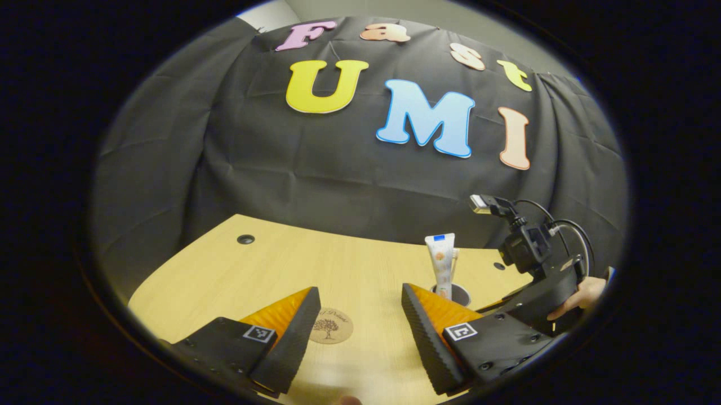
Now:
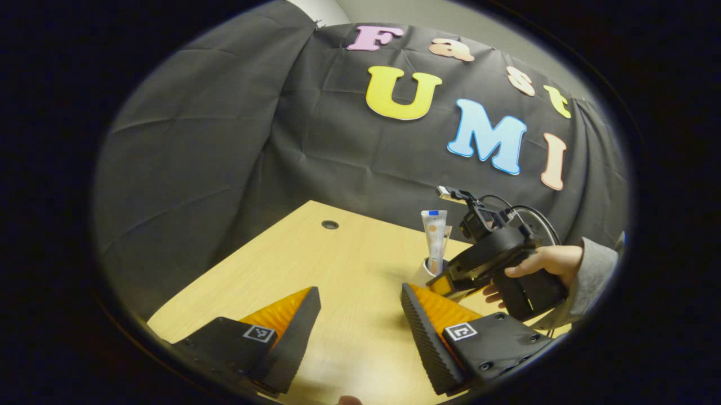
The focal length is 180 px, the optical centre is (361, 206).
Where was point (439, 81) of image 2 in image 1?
[365, 65]
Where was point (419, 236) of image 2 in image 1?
[349, 242]
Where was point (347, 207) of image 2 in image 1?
[273, 218]
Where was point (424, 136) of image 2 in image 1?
[350, 127]
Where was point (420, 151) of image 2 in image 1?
[345, 144]
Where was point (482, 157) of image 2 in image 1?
[421, 142]
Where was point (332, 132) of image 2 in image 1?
[253, 138]
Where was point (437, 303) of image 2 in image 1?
on the gripper
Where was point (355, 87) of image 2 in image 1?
[277, 87]
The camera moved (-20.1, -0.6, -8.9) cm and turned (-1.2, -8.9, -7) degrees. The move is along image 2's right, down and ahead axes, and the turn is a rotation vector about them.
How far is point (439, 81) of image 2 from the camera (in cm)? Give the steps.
In image 1: (365, 65)
Lens distortion: too large to triangulate
Estimated depth ≈ 65.4 cm
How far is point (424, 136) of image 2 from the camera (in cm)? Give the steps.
In image 1: (350, 127)
Lens distortion: too large to triangulate
Estimated depth ≈ 76.2 cm
